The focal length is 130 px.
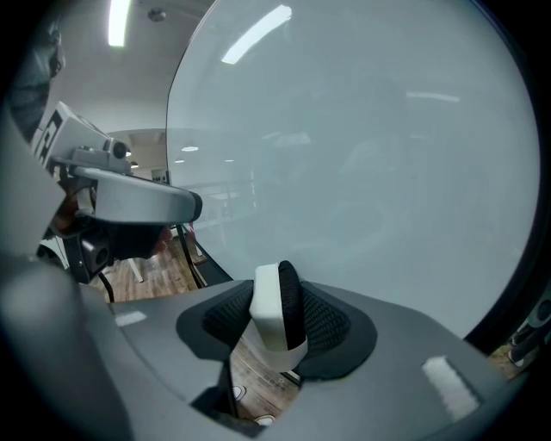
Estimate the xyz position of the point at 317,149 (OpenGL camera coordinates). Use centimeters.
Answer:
(3.2, 5.4, -9.2)

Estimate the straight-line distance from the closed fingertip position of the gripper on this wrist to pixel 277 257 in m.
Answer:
0.047

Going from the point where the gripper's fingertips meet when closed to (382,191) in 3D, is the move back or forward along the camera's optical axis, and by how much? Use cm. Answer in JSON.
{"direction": "back", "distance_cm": 3.7}

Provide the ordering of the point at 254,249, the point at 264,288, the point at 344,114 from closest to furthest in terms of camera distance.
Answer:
1. the point at 344,114
2. the point at 264,288
3. the point at 254,249

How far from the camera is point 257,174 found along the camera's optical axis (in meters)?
0.144

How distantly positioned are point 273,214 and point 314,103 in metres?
0.110

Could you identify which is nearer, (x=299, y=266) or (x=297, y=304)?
(x=297, y=304)

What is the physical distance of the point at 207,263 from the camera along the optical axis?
33.6 cm

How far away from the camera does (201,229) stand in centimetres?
34.0

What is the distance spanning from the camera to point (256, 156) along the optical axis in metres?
0.139

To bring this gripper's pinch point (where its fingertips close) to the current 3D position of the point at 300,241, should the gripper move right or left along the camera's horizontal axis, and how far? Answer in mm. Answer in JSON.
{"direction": "right", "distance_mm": 30}

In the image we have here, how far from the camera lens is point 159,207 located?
0.232 feet

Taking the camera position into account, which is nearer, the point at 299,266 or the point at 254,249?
the point at 299,266

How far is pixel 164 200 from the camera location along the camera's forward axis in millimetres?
72

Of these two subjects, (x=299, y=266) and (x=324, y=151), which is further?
(x=299, y=266)

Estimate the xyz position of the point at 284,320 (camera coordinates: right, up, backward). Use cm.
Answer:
(0.6, -7.8, -8.4)

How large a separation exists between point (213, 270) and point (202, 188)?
0.212 meters

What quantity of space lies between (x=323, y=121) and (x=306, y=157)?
0.031 meters

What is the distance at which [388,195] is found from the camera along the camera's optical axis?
6.7cm

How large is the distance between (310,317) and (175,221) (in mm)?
123

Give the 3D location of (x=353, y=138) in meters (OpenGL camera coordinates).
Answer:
(0.052, 0.055, -0.072)

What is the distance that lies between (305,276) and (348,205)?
84 mm

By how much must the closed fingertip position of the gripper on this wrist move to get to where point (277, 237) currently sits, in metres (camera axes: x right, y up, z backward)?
(0.008, 0.033, -0.038)

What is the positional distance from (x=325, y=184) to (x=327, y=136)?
1.45 inches

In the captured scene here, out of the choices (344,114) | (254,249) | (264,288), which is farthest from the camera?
(254,249)

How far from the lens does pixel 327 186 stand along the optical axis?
0.095 m

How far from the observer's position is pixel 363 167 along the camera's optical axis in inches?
2.91
